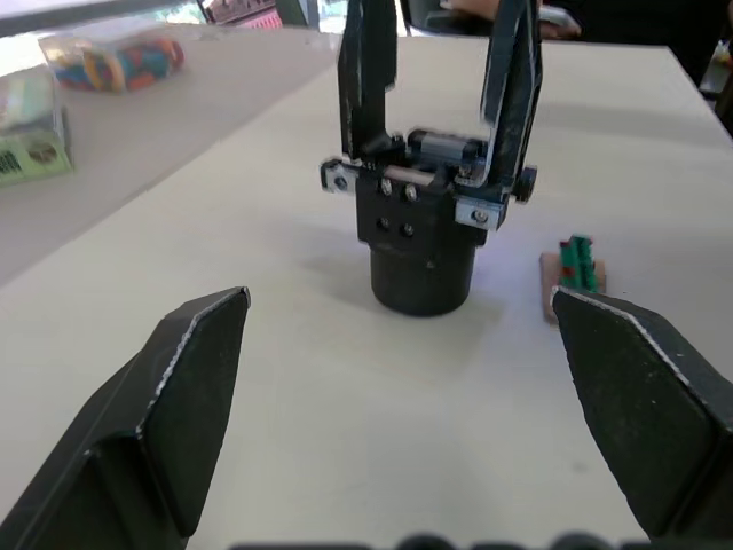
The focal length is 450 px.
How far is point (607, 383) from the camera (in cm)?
8.0
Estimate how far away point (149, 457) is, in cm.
5.9
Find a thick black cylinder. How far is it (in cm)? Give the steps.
Location: (416, 287)
Opposite edges: (371, 279), (470, 279)
Size in pixels = 470 - 371 = 99 px
Physical size: about 4.5 cm
Distance = focal length * physical size / size in pixels = 450 * 4.5 / 99 = 20.5 cm
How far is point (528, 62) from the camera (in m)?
0.138
